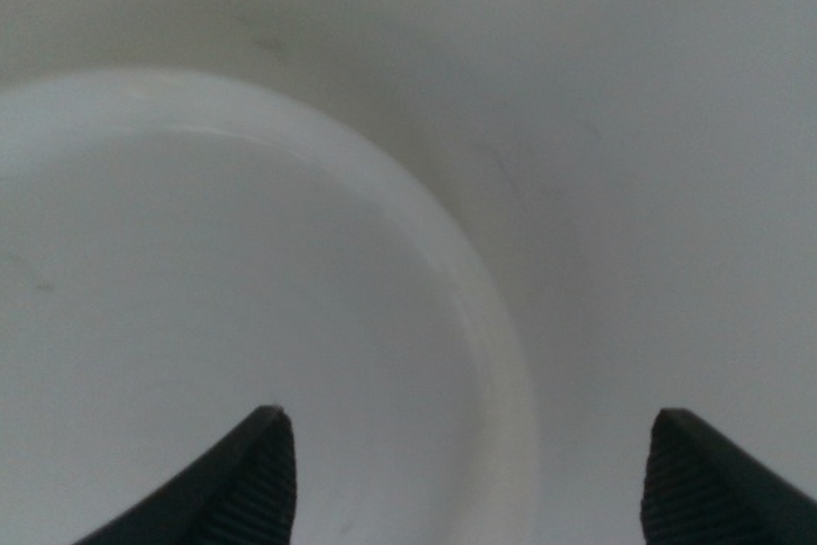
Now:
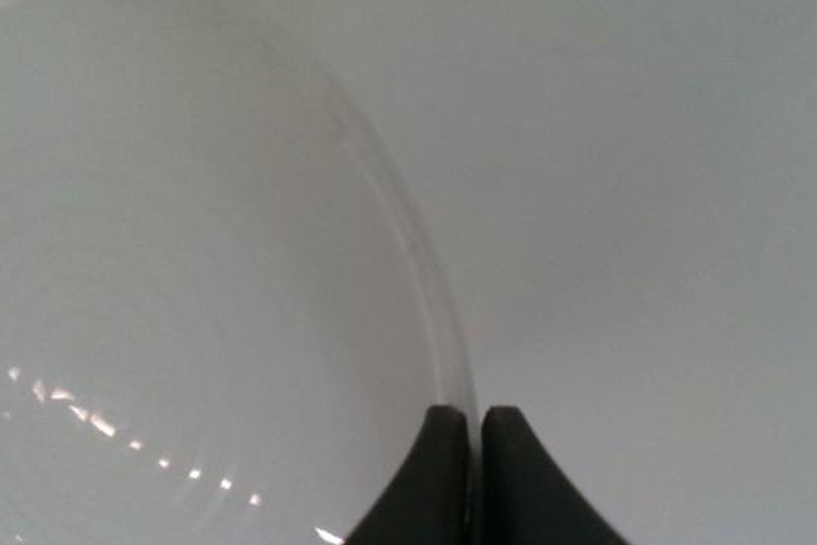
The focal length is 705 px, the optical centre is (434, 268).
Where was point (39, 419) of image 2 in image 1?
out of view
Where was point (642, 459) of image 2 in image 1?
out of view
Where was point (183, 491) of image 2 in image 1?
out of view
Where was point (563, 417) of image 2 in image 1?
out of view
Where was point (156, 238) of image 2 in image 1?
out of view
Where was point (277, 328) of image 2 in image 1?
out of view
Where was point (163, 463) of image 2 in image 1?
out of view
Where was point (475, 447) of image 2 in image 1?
on the gripper
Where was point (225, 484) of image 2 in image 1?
out of view
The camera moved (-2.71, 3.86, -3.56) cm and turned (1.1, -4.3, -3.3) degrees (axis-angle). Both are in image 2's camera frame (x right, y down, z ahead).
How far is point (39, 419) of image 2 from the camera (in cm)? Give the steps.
Match in image 1: out of view, so can't triangulate
Depth ≈ 15.0 cm
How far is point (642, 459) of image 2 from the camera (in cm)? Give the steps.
Match in image 1: out of view, so can't triangulate
Depth ≈ 22.8 cm
